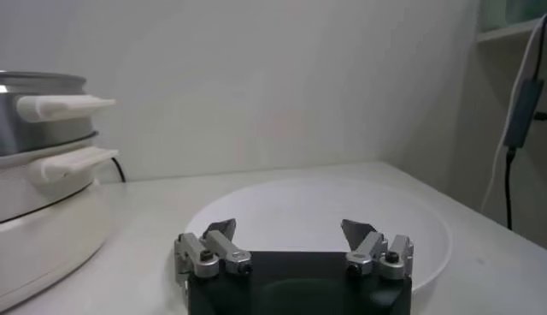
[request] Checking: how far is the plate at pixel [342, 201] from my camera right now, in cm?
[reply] 45.4 cm
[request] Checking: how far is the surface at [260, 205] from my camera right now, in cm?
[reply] 44.4 cm
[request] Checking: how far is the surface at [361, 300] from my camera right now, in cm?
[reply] 12.3 cm
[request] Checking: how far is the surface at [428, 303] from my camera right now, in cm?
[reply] 24.6 cm
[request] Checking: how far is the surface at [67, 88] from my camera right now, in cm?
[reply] 31.5 cm
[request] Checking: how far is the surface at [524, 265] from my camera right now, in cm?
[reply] 28.8 cm
